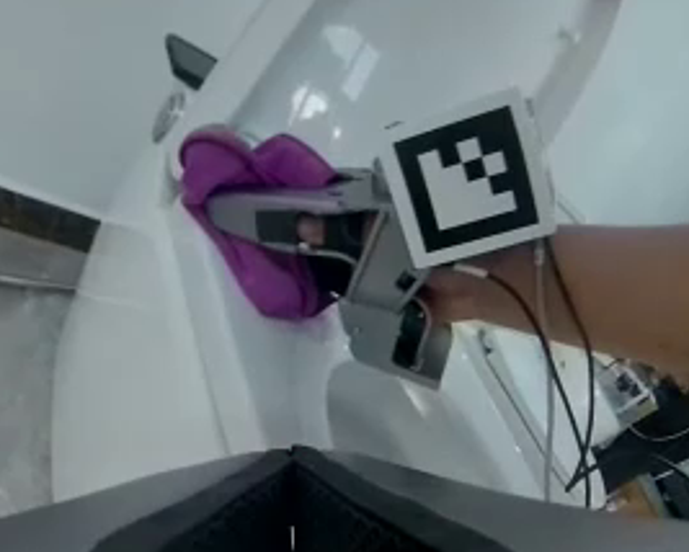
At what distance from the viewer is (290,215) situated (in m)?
0.213

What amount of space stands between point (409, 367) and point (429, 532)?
179mm

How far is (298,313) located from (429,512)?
17.4 cm

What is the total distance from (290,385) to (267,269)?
0.235 ft

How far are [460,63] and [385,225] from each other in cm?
30.3

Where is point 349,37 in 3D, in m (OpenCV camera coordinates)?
(0.009, -0.202, 0.301)

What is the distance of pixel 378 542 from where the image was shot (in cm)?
7.5

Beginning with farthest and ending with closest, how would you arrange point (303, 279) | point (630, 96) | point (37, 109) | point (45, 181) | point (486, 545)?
point (630, 96) > point (45, 181) > point (37, 109) > point (303, 279) > point (486, 545)

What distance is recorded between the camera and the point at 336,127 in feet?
1.170

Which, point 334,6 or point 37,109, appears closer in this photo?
point 334,6

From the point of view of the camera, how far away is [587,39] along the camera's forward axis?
439mm

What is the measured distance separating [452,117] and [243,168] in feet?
0.410

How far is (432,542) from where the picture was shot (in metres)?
0.064

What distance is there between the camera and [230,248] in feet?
0.774

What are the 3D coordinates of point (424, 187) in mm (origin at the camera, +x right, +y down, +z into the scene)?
(36, -39, 173)

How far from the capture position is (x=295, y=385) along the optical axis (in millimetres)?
234

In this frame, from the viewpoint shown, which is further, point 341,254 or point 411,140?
point 341,254

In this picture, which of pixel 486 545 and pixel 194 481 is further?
pixel 194 481

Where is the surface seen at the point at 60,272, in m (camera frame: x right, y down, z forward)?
(-0.542, -0.002, 0.635)

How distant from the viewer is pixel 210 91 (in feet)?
0.865

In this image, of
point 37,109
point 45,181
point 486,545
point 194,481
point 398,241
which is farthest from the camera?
point 45,181

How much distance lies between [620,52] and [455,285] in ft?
3.843

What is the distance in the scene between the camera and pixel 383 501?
83 mm
